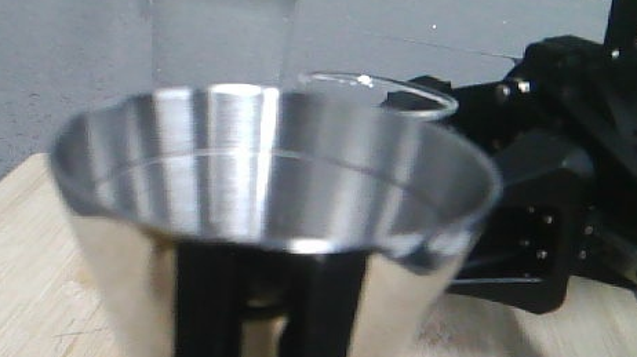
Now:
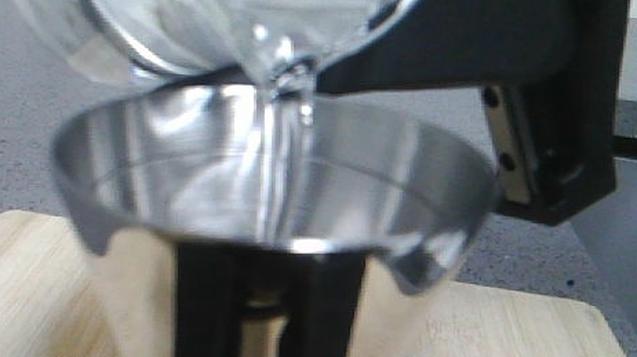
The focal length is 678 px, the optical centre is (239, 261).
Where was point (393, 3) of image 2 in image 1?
out of view
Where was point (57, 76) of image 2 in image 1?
[86, 38]
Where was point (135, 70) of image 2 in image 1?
moved
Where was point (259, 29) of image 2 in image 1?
moved
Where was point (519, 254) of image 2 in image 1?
hidden
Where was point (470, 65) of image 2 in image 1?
moved
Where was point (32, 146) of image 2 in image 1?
[62, 101]
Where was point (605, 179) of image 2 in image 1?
moved
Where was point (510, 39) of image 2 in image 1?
moved
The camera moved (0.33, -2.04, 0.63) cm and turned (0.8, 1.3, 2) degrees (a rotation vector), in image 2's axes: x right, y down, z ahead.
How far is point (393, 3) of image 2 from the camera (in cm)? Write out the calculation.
Match in image 1: out of view, so can't triangulate
Depth by eye ≈ 10.2 cm
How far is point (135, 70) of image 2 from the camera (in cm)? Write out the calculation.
Match in image 1: it moved, so can't triangulate
Depth by eye ≈ 9.0 cm
